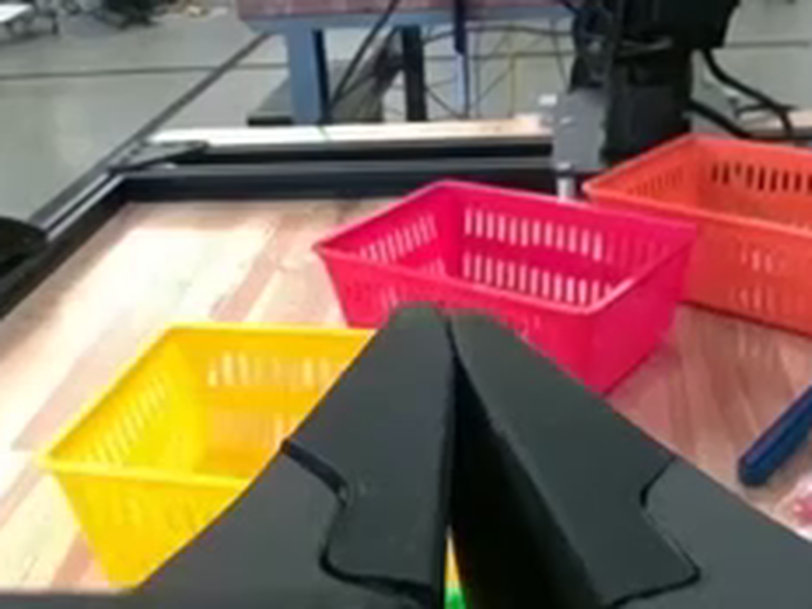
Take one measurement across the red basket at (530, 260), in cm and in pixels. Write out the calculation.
Physical span ~ 16.3 cm
Edge pixels: (330, 235), (670, 315)
Apparent span = sqrt((670 - 330)**2 + (315 - 235)**2) = 349 px
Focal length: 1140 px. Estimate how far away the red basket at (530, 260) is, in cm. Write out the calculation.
Depth = focal length * physical span / apparent span = 1140 * 16.3 / 349 = 53.2 cm
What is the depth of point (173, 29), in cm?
454.5
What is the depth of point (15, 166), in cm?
362.7
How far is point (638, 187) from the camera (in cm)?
60.6
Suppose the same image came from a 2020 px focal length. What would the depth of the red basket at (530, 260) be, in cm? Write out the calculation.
Depth = focal length * physical span / apparent span = 2020 * 16.3 / 349 = 94.3 cm
